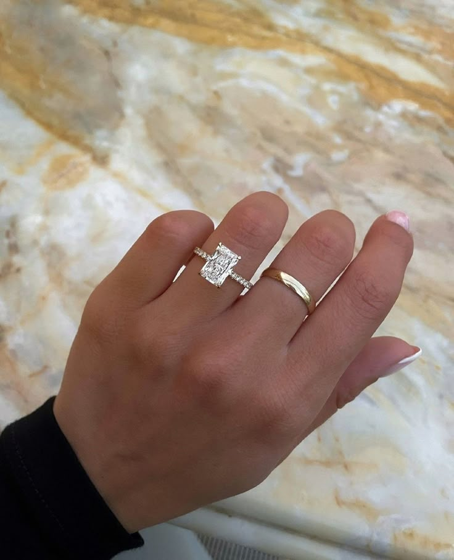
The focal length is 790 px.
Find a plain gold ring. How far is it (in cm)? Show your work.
Location: (292, 286)
Opposite edges: (266, 268), (314, 304)
Span in the image = sqrt((314 - 266)^2 + (304 - 268)^2) = 60 px
Physical span: about 1.7 cm
Depth = focal length * physical span / span in the image = 790 * 1.7 / 60 = 22.4 cm
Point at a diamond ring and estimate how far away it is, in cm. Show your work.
Location: (221, 266)
Opposite edges: (194, 249), (251, 287)
Span in the image = sqrt((251 - 194)^2 + (287 - 249)^2) = 69 px
Physical span: about 1.9 cm
Depth = focal length * physical span / span in the image = 790 * 1.9 / 69 = 21.8 cm
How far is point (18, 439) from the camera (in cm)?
22.0
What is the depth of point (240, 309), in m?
0.221
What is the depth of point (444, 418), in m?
0.248
